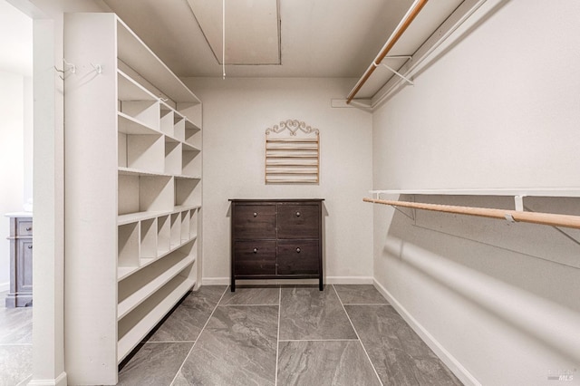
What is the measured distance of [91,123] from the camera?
1588 millimetres

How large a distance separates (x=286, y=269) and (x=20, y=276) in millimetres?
2578

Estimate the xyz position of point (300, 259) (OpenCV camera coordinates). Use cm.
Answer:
(12, 74, 300)

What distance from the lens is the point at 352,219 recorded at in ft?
11.0

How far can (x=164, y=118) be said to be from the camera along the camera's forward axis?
2.52 metres

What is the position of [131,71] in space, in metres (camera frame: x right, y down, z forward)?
(-1.33, -1.02, 2.27)

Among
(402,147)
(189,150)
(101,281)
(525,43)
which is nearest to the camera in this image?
(525,43)

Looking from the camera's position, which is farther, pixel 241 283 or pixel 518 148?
pixel 241 283

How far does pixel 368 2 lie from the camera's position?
197cm

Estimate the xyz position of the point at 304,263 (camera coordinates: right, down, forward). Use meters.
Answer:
(0.17, 0.78, 3.00)

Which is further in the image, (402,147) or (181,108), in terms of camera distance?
(181,108)

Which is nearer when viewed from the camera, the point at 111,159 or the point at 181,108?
the point at 111,159

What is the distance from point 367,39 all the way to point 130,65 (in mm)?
2053

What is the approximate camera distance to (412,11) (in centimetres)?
146

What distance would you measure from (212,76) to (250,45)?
95 cm

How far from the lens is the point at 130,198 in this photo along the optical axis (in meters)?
2.36

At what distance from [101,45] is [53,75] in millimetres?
308

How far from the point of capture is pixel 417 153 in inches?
85.0

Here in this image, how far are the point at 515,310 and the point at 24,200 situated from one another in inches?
178

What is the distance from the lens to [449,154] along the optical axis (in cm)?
173

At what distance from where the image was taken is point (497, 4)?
1.32 metres

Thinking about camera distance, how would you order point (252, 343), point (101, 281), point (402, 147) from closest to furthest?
point (101, 281) < point (252, 343) < point (402, 147)

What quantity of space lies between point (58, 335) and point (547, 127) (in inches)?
102
